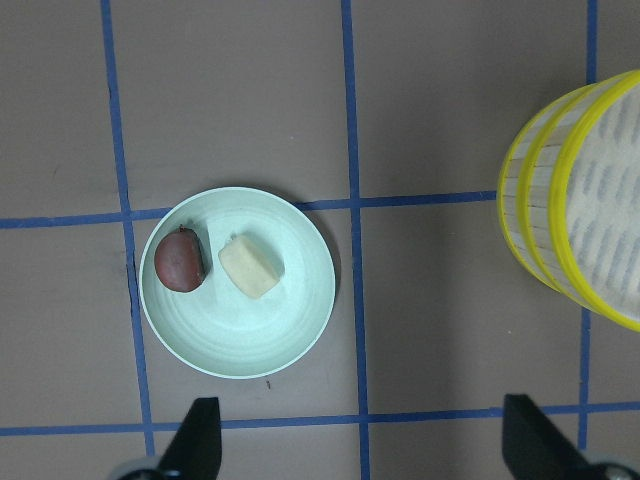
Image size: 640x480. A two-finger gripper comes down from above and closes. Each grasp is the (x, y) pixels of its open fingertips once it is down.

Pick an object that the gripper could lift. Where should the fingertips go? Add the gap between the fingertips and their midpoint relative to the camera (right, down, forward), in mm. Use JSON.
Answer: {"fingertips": [[227, 280], [273, 247]], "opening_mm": 59, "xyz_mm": [-74, 23, 479]}

